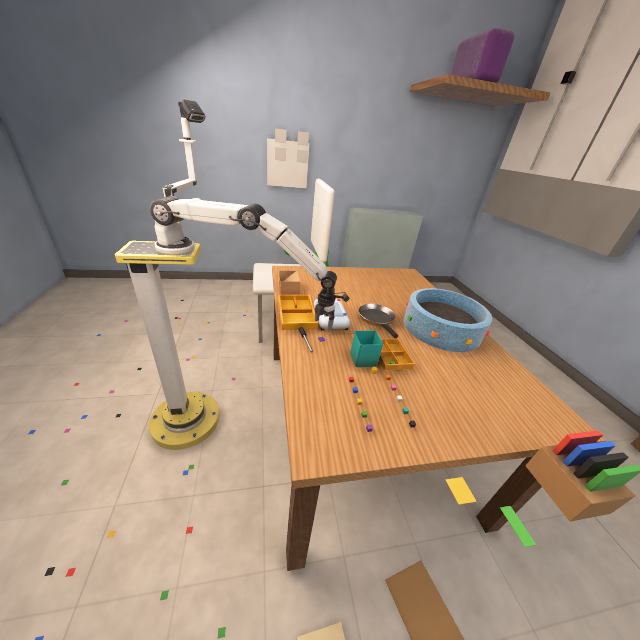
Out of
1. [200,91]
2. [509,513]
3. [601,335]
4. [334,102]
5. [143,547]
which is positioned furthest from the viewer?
[334,102]

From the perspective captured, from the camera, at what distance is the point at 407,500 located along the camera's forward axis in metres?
1.377

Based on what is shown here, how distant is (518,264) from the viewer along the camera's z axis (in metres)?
2.773

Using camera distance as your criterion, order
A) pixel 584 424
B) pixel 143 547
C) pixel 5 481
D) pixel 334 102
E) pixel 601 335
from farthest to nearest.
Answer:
pixel 334 102 > pixel 601 335 > pixel 5 481 > pixel 143 547 > pixel 584 424

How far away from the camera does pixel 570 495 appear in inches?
26.71

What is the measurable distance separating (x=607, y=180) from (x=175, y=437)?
3.117m

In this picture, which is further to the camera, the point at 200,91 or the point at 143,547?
the point at 200,91

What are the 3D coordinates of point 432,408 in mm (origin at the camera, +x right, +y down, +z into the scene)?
(373, 293, 939)

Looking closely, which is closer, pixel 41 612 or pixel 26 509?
pixel 41 612

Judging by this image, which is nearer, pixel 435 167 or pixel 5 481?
pixel 5 481

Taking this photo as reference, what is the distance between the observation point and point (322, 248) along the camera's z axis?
1.921m

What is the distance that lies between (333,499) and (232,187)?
266.6cm

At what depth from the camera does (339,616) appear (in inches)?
40.13

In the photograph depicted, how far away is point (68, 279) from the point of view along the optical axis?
2.829 metres

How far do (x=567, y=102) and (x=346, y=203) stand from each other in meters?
1.849

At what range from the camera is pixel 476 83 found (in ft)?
6.808

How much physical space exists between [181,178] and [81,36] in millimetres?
1017

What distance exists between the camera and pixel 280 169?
2656 mm

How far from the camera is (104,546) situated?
1119 millimetres

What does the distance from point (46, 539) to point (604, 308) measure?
3449 mm

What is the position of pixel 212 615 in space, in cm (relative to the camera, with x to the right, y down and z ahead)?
(-37.6, 103.3, 99.0)

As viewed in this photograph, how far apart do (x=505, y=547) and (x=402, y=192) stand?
2939 millimetres

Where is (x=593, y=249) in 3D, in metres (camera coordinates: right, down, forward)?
(1.929, -0.497, 1.998)
